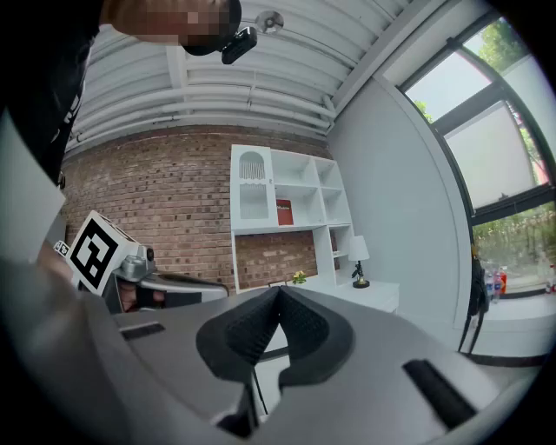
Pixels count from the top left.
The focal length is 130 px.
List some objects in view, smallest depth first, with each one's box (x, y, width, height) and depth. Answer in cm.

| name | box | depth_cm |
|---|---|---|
| white table lamp | [348, 236, 22, 53] | 88.2 |
| white shelf cabinet | [230, 145, 124, 147] | 91.9 |
| red book | [276, 199, 18, 26] | 111.3 |

